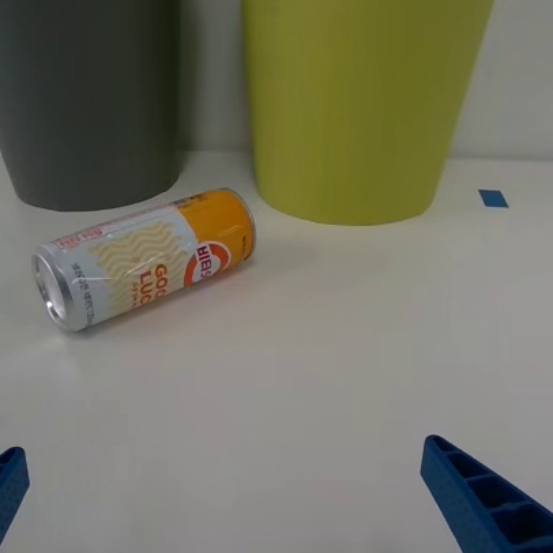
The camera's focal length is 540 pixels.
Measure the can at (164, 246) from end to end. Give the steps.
True span: about 13.8 cm
Edge pixels: (42, 295), (250, 213)
Span in the image = sqrt((250 - 42)^2 + (295 - 213)^2) = 224 px
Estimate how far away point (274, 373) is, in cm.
28.0
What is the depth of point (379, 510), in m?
0.21
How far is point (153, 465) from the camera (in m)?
0.23
